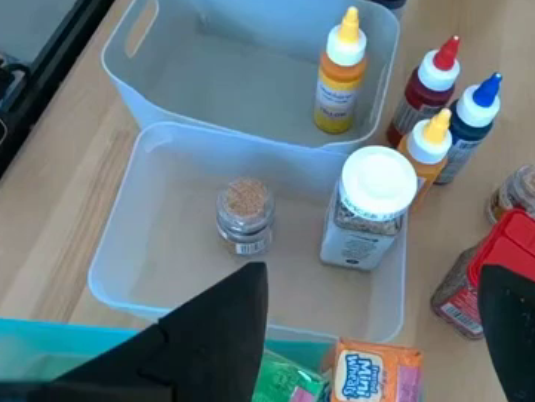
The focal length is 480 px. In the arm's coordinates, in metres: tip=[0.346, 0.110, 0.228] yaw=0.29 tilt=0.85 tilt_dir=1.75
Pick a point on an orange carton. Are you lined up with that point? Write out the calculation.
Orange carton: pixel (375, 376)
Going straight down, the gripper lands at: (324, 368)
Error right in the image ≈ 0.022 m
Error up in the image ≈ -0.003 m
Image right, in the arm's axes = (cos(yaw), sin(yaw)) = (cos(0.29), sin(0.29)) = (0.958, 0.286)
Image up, in the arm's axes = (-sin(yaw), cos(yaw)) = (-0.286, 0.958)
Move = error right × image right + error up × image up = 0.022 × (0.958, 0.286) + (-0.003) × (-0.286, 0.958) = (0.022, 0.003) m
Goal = tip + move = (0.346, 0.110) + (0.022, 0.003) = (0.368, 0.113) m
Distance to move = √(0.022² + 0.003²) = 0.022 m
Lined up (within 0.02 m)? 0.022 ≥ 0.02, so no
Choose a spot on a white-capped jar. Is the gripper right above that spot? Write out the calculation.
White-capped jar: pixel (375, 190)
Going straight down, the gripper lands at: (324, 368)
Error right in the image ≈ 0.030 m
Error up in the image ≈ 0.101 m
Image right, in the arm's axes = (cos(yaw), sin(yaw)) = (cos(0.29), sin(0.29)) = (0.958, 0.286)
Image up, in the arm's axes = (-sin(yaw), cos(yaw)) = (-0.286, 0.958)
Move = error right × image right + error up × image up = 0.030 × (0.958, 0.286) + 0.101 × (-0.286, 0.958) = (0.000, 0.105) m
Goal = tip + move = (0.346, 0.110) + (0.000, 0.105) = (0.346, 0.215) m
Distance to move = √(0.000² + 0.105²) = 0.105 m
Lined up (within 0.02 m)? 0.105 ≥ 0.02, so no
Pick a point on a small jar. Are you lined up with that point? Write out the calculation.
Small jar: pixel (243, 201)
Going straight down, the gripper lands at: (324, 368)
Error right in the image ≈ -0.047 m
Error up in the image ≈ 0.113 m
Image right, in the arm's axes = (cos(yaw), sin(yaw)) = (cos(0.29), sin(0.29)) = (0.958, 0.286)
Image up, in the arm's axes = (-sin(yaw), cos(yaw)) = (-0.286, 0.958)
Move = error right × image right + error up × image up = -0.047 × (0.958, 0.286) + 0.113 × (-0.286, 0.958) = (-0.077, 0.095) m
Goal = tip + move = (0.346, 0.110) + (-0.077, 0.095) = (0.269, 0.205) m
Distance to move = √((-0.077)² + 0.095²) = 0.122 m
Lined up (within 0.02 m)? 0.122 ≥ 0.02, so no
